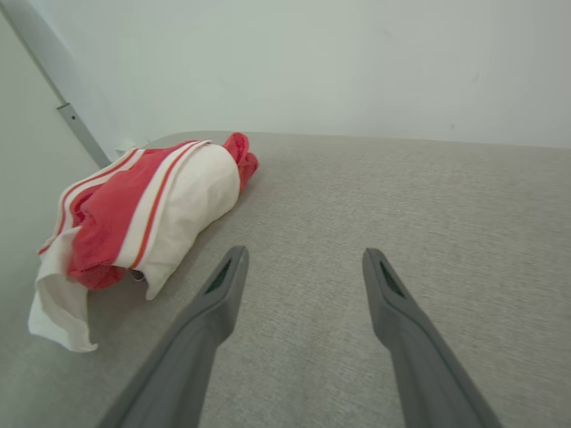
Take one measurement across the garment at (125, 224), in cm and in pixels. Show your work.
Real size ≈ 18.9 cm
Edges: (31, 333), (199, 140)
Apparent size = sqrt((199 - 31)^2 + (333 - 140)^2) = 256 px
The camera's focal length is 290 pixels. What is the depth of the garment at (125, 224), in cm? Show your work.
Distance from the camera = focal length * real size / apparent size = 290 * 18.9 / 256 = 21.4 cm
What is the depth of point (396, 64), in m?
0.536
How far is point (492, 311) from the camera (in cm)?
17.0
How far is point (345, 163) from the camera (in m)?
0.328
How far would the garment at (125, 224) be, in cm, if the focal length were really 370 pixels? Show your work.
Distance from the camera = focal length * real size / apparent size = 370 * 18.9 / 256 = 27.3 cm
